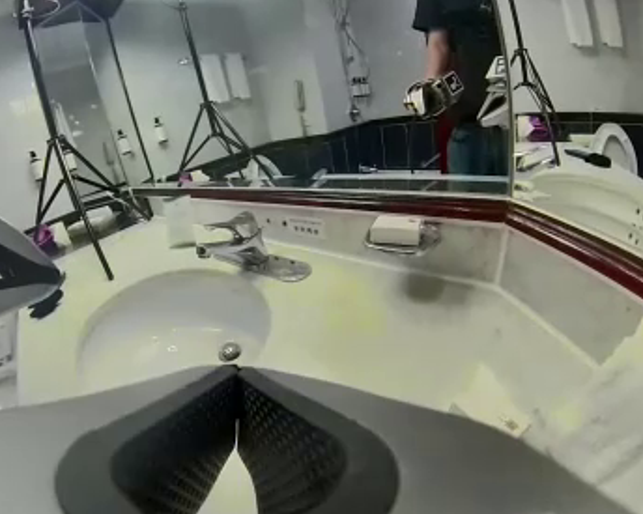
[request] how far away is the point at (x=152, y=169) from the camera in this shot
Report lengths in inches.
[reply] 58.8 inches
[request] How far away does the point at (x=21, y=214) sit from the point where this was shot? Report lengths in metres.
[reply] 0.907 metres
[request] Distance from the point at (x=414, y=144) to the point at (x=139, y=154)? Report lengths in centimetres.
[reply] 224.4 centimetres
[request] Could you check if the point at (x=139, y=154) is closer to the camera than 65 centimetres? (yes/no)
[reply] no
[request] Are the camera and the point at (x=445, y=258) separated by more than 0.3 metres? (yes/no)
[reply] yes
